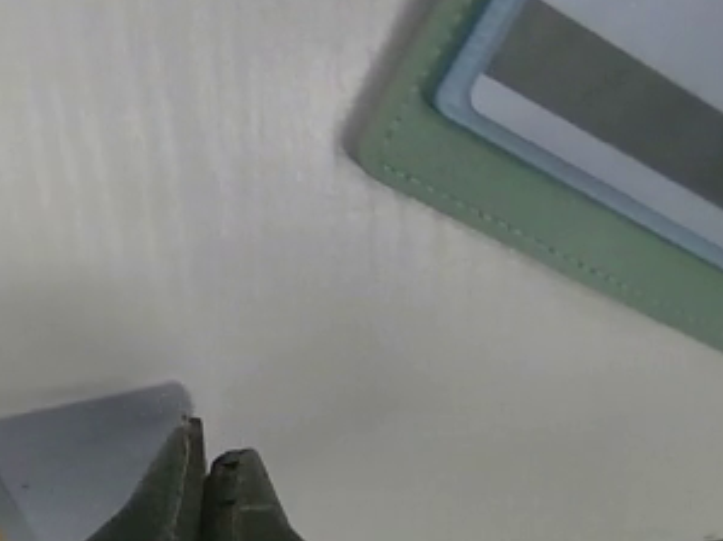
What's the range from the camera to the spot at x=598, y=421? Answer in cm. approximately 19 cm
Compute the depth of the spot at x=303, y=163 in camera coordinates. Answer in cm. approximately 15 cm
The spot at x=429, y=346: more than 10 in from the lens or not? no
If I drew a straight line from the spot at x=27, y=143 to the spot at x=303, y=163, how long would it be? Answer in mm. approximately 42 mm
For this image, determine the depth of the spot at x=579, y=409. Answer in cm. approximately 18 cm
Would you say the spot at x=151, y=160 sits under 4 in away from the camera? no
